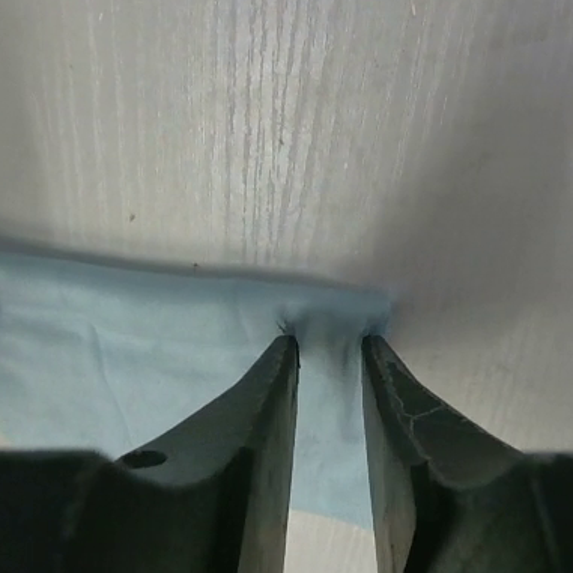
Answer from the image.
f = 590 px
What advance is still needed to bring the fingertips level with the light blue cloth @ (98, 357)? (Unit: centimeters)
1.2 cm

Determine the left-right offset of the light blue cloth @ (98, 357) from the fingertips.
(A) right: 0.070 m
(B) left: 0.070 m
B

